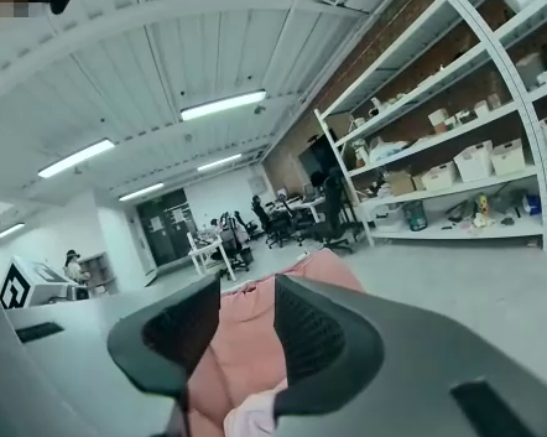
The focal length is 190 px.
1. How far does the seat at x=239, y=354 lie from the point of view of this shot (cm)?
61.5 cm
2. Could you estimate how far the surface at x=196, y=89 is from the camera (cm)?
240.0 cm
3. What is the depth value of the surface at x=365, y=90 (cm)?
220.3 cm
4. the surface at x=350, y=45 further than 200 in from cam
no
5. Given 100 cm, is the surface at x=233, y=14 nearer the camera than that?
no
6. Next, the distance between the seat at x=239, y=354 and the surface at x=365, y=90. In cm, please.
314.1 cm
